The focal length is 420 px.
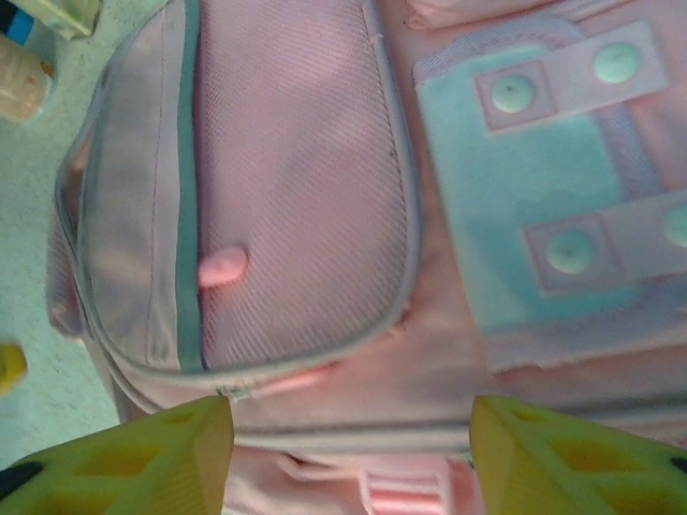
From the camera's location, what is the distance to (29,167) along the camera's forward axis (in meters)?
0.413

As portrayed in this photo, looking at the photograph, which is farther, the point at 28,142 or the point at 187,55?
the point at 28,142

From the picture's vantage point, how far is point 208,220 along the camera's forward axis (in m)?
0.182

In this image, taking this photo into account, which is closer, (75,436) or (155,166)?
(155,166)

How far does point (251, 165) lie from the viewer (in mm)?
184

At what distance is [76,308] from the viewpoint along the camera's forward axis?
235 millimetres

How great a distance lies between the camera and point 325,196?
16.1 centimetres

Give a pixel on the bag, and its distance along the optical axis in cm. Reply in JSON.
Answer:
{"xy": [300, 182], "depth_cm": 16.9}

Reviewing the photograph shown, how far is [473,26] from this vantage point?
16.6 cm

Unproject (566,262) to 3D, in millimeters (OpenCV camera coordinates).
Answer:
(67, 0, 127)

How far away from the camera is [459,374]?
134mm

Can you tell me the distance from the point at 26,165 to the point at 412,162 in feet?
1.438

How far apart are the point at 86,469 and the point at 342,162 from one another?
12.8 centimetres

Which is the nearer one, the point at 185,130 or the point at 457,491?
the point at 457,491

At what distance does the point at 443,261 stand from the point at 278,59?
12.8 cm

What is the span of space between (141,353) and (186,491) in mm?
110

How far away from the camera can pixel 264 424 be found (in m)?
0.163

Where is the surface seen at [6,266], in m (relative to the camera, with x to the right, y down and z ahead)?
(-0.320, 0.005, 0.393)
